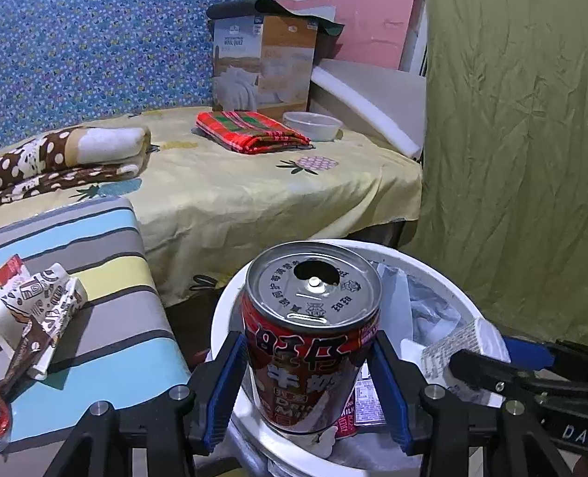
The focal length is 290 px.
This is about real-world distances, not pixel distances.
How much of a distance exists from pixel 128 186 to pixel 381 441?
2.041 feet

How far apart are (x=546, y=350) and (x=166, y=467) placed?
8.47 inches

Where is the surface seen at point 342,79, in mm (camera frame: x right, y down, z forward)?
(201, -708, 1112)

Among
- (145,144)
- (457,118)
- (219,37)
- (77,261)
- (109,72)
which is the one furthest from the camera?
(219,37)

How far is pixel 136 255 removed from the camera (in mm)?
250

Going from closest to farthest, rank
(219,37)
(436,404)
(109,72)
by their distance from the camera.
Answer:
(436,404), (109,72), (219,37)

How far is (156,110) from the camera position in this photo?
1163 mm

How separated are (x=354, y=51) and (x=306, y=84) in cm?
27.5

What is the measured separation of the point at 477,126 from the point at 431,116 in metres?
0.16

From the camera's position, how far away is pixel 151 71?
105.0cm

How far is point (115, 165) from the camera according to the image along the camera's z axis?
21.90 inches

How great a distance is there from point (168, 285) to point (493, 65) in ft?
3.56

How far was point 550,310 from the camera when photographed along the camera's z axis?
70.0cm

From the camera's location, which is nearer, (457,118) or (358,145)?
(457,118)

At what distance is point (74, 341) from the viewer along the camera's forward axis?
6.06 inches

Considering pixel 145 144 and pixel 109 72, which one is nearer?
pixel 145 144

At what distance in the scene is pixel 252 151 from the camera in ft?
2.48

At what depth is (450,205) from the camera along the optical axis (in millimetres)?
855

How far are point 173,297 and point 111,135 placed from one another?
0.40 metres

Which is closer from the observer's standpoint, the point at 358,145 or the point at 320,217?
the point at 320,217

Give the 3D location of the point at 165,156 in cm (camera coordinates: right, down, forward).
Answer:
(-34.5, -22.4, 69.2)

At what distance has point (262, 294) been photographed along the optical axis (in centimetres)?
9.1

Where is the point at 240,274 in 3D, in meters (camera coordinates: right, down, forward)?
(-0.045, 0.030, 0.237)
